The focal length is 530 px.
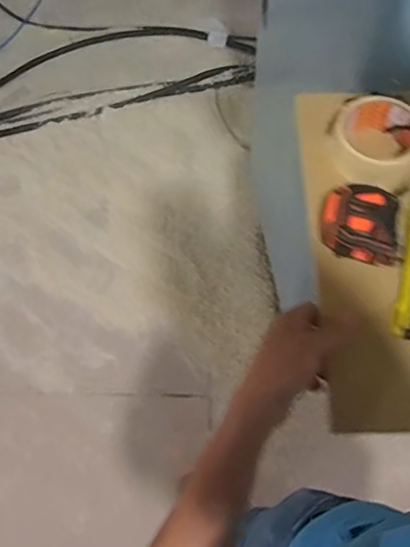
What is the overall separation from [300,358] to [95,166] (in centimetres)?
152.7

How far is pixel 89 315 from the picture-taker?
1.683 m

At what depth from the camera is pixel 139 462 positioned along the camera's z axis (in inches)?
61.30

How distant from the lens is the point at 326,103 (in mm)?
627

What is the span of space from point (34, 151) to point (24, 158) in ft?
0.154

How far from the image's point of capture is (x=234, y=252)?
173.9 cm

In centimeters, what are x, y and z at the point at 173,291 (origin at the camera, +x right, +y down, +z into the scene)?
(-10.1, 5.3, 170.4)

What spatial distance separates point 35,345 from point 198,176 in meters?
0.777

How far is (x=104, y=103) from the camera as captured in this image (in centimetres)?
195.8

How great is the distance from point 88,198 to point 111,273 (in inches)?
11.42

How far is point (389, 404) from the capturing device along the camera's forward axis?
0.494 m

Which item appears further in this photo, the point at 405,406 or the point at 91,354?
the point at 91,354

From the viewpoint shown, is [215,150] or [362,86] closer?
[362,86]

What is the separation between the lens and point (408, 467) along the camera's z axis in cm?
150.4

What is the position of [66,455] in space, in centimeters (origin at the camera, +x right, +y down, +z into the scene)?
(-40.5, 52.2, 158.9)

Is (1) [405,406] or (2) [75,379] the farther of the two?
(2) [75,379]

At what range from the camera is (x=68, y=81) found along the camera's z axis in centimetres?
201.1

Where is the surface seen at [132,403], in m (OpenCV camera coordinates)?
(-0.215, 0.376, 1.591)

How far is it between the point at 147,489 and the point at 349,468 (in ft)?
1.835

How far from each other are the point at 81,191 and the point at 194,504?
1.535m

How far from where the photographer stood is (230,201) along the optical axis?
180.1 cm

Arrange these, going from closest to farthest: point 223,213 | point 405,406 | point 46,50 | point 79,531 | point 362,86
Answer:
point 405,406 < point 362,86 < point 79,531 < point 223,213 < point 46,50

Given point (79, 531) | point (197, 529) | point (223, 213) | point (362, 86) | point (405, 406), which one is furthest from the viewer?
point (223, 213)
